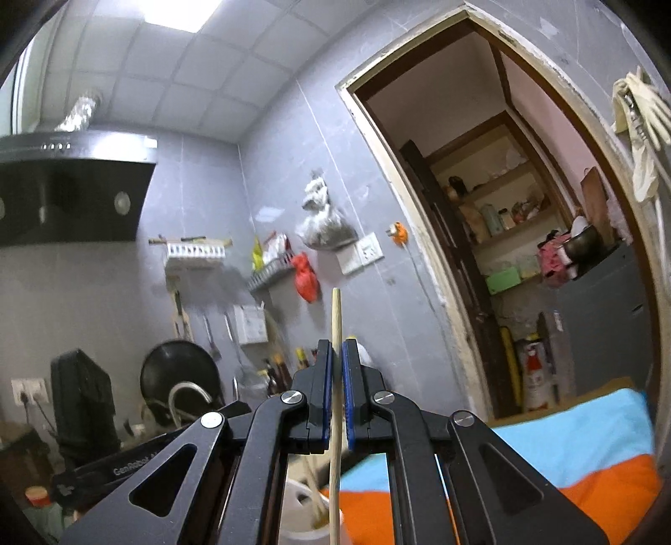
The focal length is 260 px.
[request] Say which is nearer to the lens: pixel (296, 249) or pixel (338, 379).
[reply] Pixel (338, 379)
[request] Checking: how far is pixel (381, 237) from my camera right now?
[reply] About 32.5 inches
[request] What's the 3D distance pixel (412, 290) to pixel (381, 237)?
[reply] About 7.9 inches
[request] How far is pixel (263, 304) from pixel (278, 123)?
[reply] About 37.1 inches
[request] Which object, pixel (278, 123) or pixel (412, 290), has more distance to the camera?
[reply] Pixel (278, 123)
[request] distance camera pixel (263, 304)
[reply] About 46.0 inches
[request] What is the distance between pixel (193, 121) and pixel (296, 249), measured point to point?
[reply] About 40.0 inches
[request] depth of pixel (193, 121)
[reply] About 43.9 inches
